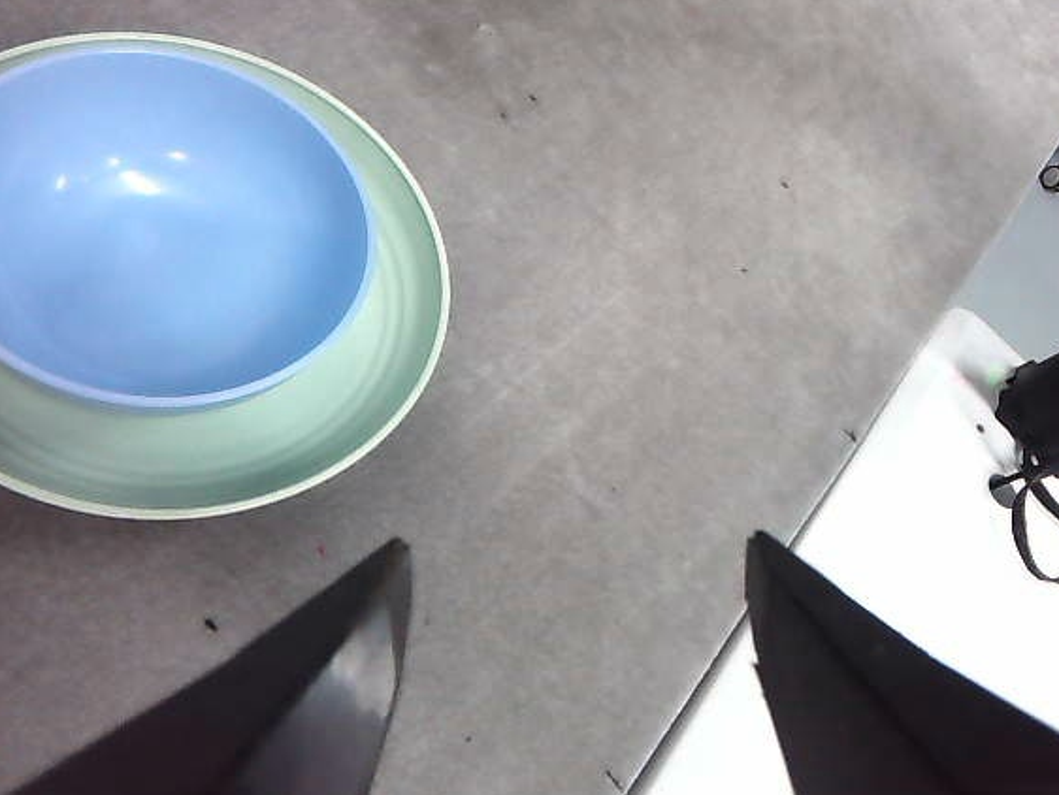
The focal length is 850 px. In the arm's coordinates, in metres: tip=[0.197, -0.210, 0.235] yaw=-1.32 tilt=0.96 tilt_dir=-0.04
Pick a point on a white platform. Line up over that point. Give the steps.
White platform: at (909, 532)
Going straight down, the gripper lands at: (350, 747)
Error right in the picture ≈ 0.271 m
Error up in the picture ≈ 0.115 m
Picture right, in the arm's axes = (cos(yaw), sin(yaw)) = (cos(-1.32), sin(-1.32)) = (0.248, -0.969)
Picture up, in the arm's axes = (-sin(yaw), cos(yaw)) = (0.969, 0.248)
Move = error right × picture right + error up × picture up = 0.271 × (0.248, -0.969) + 0.115 × (0.969, 0.248) = (0.179, -0.234) m
Goal = tip + move = (0.197, -0.210) + (0.179, -0.234) = (0.376, -0.444) m
Length of the move = √(0.179² + (-0.234)²) = 0.295 m
Already lined up (within 0.02 m)? 0.295 ≥ 0.02, so no
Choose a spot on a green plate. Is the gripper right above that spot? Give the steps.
Green plate: at (70, 453)
Going straight down, the gripper lands at: (350, 747)
Error right in the picture ≈ -0.103 m
Error up in the picture ≈ 0.076 m
Picture right, in the arm's axes = (cos(yaw), sin(yaw)) = (cos(-1.32), sin(-1.32)) = (0.248, -0.969)
Picture up, in the arm's axes = (-sin(yaw), cos(yaw)) = (0.969, 0.248)
Move = error right × picture right + error up × picture up = -0.103 × (0.248, -0.969) + 0.076 × (0.969, 0.248) = (0.048, 0.119) m
Goal = tip + move = (0.197, -0.210) + (0.048, 0.119) = (0.245, -0.091) m
Length of the move = √(0.048² + 0.119²) = 0.128 m
Lined up (within 0.02 m)? 0.128 ≥ 0.02, so no
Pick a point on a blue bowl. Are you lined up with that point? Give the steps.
Blue bowl: at (172, 236)
Going straight down, the gripper lands at: (350, 747)
Error right in the picture ≈ -0.094 m
Error up in the picture ≈ 0.168 m
Picture right, in the arm's axes = (cos(yaw), sin(yaw)) = (cos(-1.32), sin(-1.32)) = (0.248, -0.969)
Picture up, in the arm's axes = (-sin(yaw), cos(yaw)) = (0.969, 0.248)
Move = error right × picture right + error up × picture up = -0.094 × (0.248, -0.969) + 0.168 × (0.969, 0.248) = (0.139, 0.133) m
Goal = tip + move = (0.197, -0.210) + (0.139, 0.133) = (0.336, -0.077) m
Length of the move = √(0.139² + 0.133²) = 0.192 m
Lined up (within 0.02 m)? 0.192 ≥ 0.02, so no
